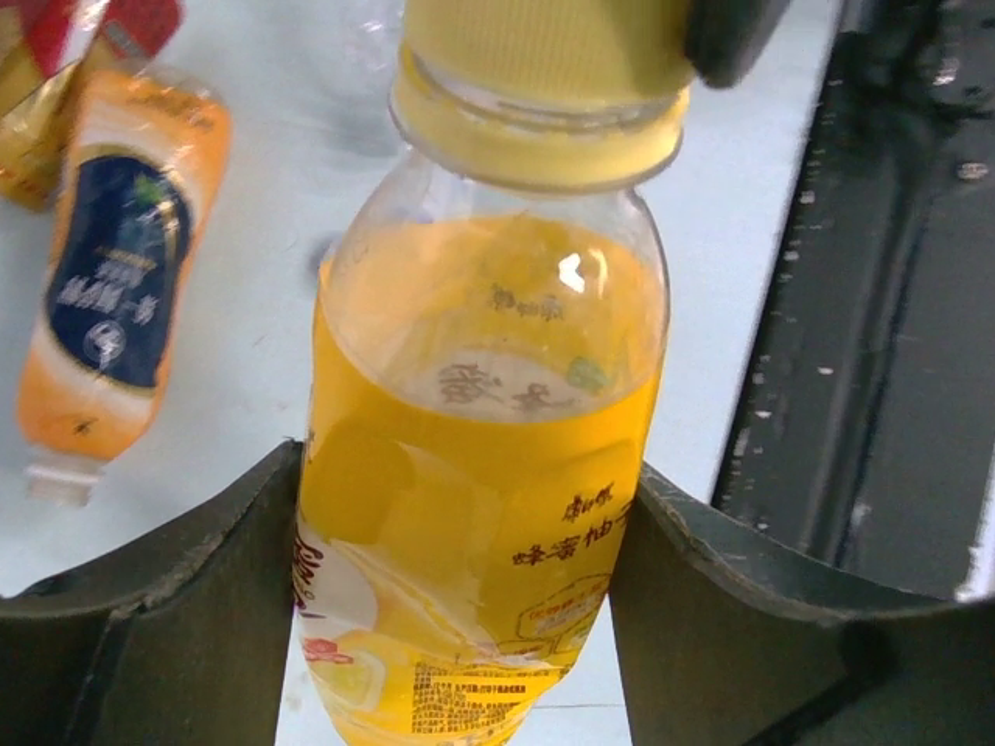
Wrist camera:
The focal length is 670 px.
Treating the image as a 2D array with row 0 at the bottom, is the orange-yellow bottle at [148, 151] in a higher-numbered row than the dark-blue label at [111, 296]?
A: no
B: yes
B
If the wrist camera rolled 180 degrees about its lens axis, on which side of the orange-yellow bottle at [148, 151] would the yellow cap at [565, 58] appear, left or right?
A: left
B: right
A
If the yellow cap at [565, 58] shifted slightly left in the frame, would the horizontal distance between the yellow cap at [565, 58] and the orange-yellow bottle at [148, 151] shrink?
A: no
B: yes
B
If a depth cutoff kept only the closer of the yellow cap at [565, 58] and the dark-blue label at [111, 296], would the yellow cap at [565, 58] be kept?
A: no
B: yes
B
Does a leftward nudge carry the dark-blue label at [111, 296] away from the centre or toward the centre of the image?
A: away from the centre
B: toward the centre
A
